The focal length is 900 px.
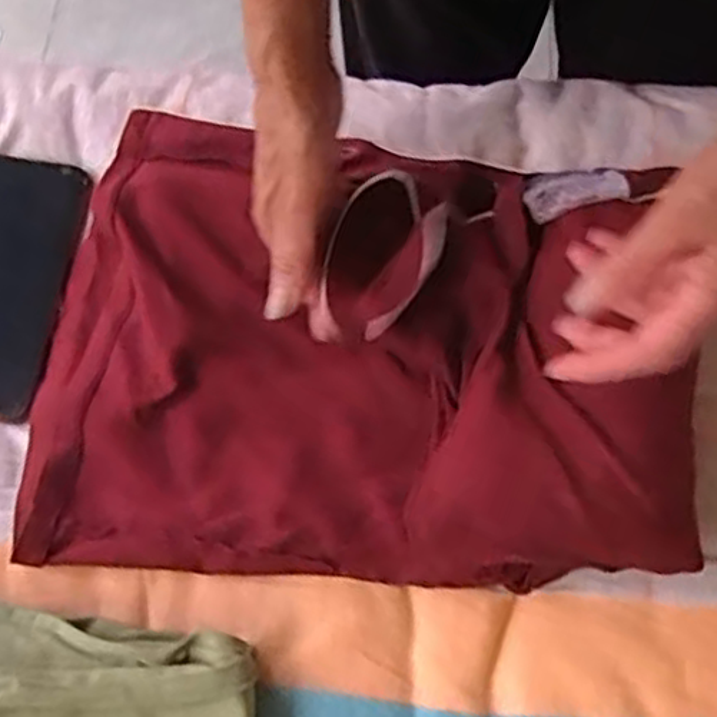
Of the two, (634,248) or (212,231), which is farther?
(212,231)

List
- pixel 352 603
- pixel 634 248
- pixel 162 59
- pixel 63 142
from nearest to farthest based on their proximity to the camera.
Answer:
pixel 634 248 → pixel 352 603 → pixel 63 142 → pixel 162 59

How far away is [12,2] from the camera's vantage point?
1370 millimetres

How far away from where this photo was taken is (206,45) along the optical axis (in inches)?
50.24

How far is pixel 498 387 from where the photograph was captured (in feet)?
1.523

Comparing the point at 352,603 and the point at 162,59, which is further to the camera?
the point at 162,59

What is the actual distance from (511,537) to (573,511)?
1.24 inches

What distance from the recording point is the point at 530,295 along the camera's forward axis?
0.496 metres

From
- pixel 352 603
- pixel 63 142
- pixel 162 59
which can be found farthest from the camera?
pixel 162 59

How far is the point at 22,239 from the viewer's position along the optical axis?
53.9 centimetres

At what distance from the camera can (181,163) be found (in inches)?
21.00

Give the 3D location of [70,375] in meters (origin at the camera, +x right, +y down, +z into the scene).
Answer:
(-0.167, 0.009, 0.518)

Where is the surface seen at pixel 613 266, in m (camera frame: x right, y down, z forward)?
(0.109, -0.040, 0.384)

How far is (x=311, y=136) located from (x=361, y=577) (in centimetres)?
23.3

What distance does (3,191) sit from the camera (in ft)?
1.800

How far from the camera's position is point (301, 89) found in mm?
418

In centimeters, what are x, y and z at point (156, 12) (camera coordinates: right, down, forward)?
(-30.0, -51.5, 129.3)

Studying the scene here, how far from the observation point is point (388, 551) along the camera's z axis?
1.606 feet

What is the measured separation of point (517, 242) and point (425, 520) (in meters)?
0.160

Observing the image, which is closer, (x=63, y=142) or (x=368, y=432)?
(x=368, y=432)

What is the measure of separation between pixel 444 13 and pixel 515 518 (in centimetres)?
41.3

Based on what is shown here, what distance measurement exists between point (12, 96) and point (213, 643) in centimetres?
36.7

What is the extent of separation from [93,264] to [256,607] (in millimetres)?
223
